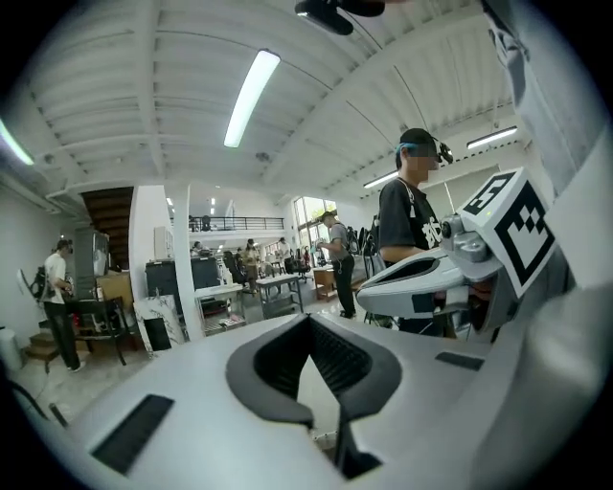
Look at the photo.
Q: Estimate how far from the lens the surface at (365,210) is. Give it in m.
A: 5.01 m, roughly.
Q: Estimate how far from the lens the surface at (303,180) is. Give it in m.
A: 3.30 m, roughly.
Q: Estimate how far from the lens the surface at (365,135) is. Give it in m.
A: 1.94 m, roughly.
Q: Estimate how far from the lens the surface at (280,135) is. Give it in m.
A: 1.81 m, roughly.
